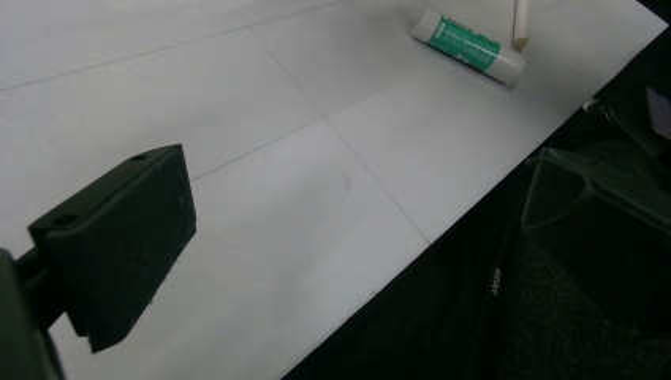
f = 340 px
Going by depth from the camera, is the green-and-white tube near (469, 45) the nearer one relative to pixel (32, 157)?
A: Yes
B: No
B

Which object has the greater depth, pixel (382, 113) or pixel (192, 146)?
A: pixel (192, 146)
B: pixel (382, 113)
B

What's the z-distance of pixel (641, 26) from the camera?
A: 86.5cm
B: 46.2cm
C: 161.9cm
B

